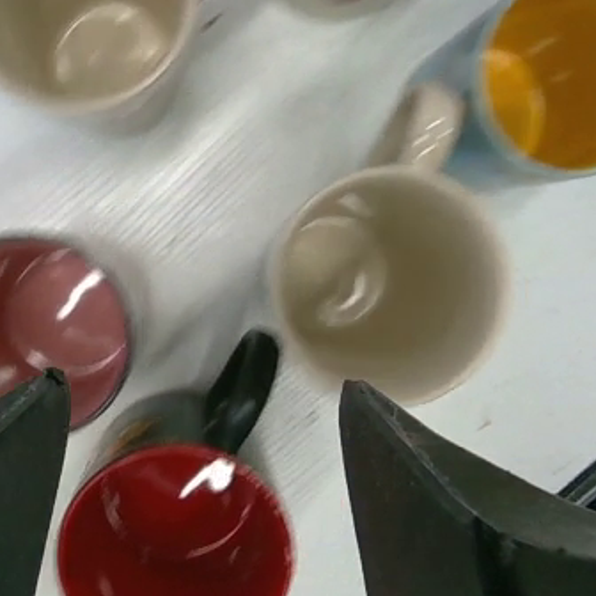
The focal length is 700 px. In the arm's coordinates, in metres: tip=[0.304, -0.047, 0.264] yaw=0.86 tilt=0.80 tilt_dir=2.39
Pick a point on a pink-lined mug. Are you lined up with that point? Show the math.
Pink-lined mug: at (23, 304)
Spot straight below the gripper: (206, 303)
Offset right in the picture ≈ -0.101 m
Offset up in the picture ≈ 0.000 m
Picture right, in the arm's axes = (cos(yaw), sin(yaw)) = (cos(0.86), sin(0.86)) = (0.652, 0.758)
Picture up, in the arm's axes = (-sin(yaw), cos(yaw)) = (-0.758, 0.652)
Move = offset right × picture right + offset up × picture up = -0.101 × (0.652, 0.758) + 0.000 × (-0.758, 0.652) = (-0.066, -0.077) m
New position = tip + move = (0.304, -0.047) + (-0.066, -0.077) = (0.238, -0.124) m
Length of the move = √((-0.066)² + (-0.077)²) = 0.101 m
Lined up (within 0.02 m)? 0.101 ≥ 0.02, so no
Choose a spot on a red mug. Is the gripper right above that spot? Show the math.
Red mug: at (174, 540)
Spot straight below the gripper: (206, 303)
Offset right in the picture ≈ -0.017 m
Offset up in the picture ≈ -0.133 m
Picture right, in the arm's axes = (cos(yaw), sin(yaw)) = (cos(0.86), sin(0.86)) = (0.652, 0.758)
Picture up, in the arm's axes = (-sin(yaw), cos(yaw)) = (-0.758, 0.652)
Move = offset right × picture right + offset up × picture up = -0.017 × (0.652, 0.758) + (-0.133) × (-0.758, 0.652) = (0.090, -0.100) m
New position = tip + move = (0.304, -0.047) + (0.090, -0.100) = (0.394, -0.147) m
Length of the move = √(0.090² + (-0.100)²) = 0.135 m
Lined up (within 0.02 m)? 0.135 ≥ 0.02, so no
